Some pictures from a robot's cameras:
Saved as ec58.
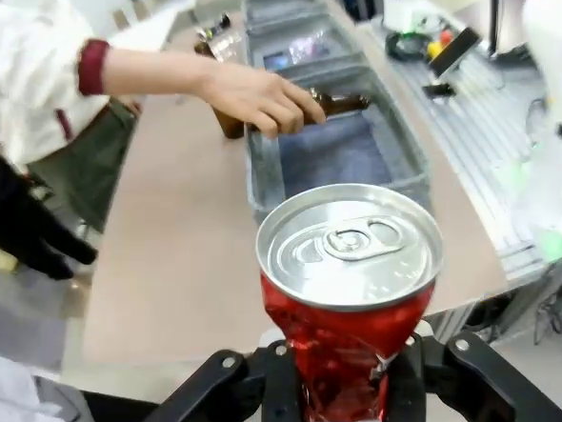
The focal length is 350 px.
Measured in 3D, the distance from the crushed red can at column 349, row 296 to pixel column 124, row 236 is 53.5 cm.
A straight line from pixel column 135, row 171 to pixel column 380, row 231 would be 63.0 cm long.
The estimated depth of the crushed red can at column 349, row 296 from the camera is 7.9 cm.
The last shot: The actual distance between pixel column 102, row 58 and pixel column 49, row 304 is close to 176.2 cm.
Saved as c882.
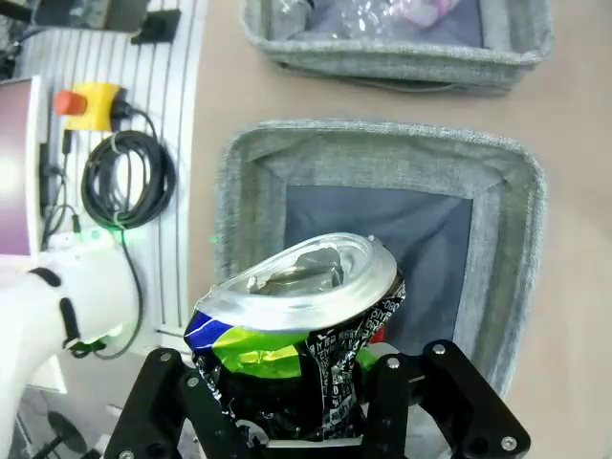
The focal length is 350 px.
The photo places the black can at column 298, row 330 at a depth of 10.0 cm.
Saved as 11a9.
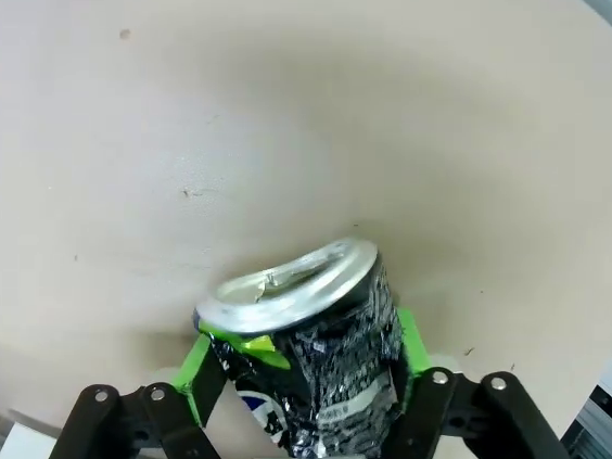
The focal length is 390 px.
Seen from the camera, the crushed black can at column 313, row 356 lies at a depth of 10.9 cm.
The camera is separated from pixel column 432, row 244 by 15.2 cm.
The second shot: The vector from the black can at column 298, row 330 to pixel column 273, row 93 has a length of 25.1 cm.
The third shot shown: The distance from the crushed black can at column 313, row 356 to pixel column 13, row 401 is 17.0 cm.
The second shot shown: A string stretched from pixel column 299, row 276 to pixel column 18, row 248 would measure 61.3 cm.
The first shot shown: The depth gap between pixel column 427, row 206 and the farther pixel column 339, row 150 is 8.8 cm.
